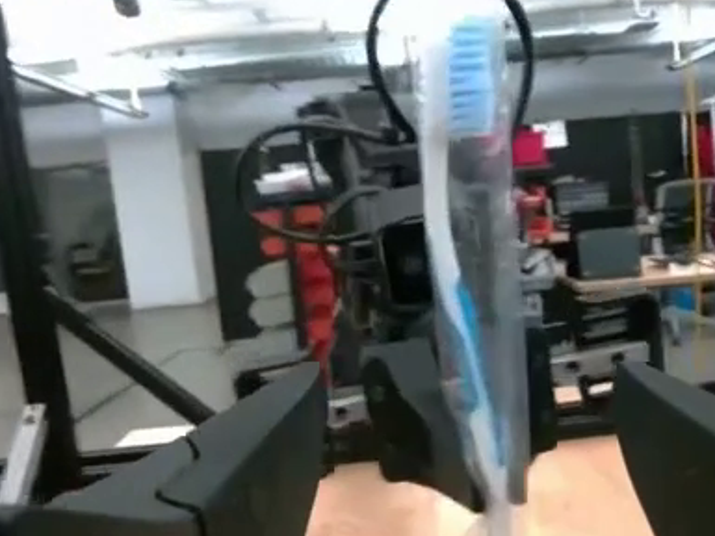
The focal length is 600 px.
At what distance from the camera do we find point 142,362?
27.51 inches

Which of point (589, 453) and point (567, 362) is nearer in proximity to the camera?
point (567, 362)

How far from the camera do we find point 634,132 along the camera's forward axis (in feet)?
15.485

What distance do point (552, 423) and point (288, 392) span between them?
176 millimetres

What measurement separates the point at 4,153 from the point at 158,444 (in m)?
0.380

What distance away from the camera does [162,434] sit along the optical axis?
0.836 m

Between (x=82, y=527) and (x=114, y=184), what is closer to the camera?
(x=82, y=527)

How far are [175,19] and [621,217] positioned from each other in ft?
12.042

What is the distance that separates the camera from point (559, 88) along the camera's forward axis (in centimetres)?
503.6

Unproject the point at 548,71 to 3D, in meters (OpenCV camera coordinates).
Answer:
(1.660, -1.699, 5.053)

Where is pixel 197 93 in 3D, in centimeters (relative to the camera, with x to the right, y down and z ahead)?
(-140.6, -155.6, 550.6)

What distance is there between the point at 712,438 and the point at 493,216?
0.262 ft

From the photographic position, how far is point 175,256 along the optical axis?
5.657m

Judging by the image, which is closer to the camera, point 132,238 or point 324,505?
point 324,505

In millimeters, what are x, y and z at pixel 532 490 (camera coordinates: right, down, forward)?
(174, 222, 574)

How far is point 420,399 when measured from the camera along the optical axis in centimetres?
22.1

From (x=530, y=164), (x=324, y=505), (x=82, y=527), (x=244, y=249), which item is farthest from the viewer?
(x=244, y=249)

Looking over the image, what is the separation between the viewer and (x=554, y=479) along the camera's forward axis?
0.593m

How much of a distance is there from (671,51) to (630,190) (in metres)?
1.338

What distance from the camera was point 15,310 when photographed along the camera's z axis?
0.690 meters

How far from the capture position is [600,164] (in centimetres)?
476.2

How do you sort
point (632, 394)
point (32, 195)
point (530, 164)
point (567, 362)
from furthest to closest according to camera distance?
point (530, 164) → point (32, 195) → point (567, 362) → point (632, 394)

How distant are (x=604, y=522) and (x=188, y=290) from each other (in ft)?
17.920
